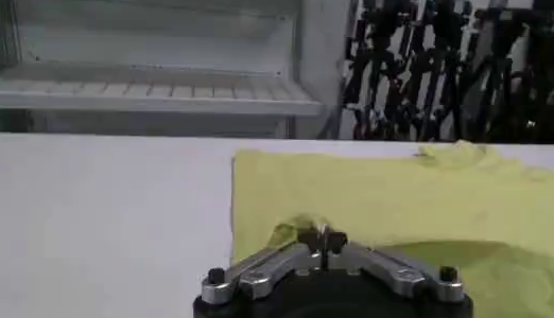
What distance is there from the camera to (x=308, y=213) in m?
0.349

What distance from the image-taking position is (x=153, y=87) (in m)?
0.999

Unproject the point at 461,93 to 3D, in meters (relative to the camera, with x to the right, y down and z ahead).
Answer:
(0.788, -0.279, 1.439)

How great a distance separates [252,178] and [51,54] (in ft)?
3.524

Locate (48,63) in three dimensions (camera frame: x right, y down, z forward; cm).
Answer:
(-73.0, -30.8, 115.9)

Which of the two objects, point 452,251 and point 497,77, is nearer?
point 452,251

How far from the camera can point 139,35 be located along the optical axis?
1.182 metres

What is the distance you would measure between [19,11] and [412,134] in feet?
4.321

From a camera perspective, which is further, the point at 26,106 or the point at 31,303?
the point at 26,106

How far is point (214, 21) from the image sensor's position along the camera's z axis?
1210mm

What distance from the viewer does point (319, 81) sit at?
1.042m

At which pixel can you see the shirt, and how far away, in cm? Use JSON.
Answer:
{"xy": [437, 196], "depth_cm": 40.7}

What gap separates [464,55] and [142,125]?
133.3 centimetres

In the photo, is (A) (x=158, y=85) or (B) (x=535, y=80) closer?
(A) (x=158, y=85)

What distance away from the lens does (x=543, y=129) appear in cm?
113.7

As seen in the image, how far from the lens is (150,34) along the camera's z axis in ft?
3.894

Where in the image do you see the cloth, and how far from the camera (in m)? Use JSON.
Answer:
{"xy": [289, 230], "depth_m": 0.310}

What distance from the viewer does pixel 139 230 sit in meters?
0.309

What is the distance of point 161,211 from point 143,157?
13.2 centimetres
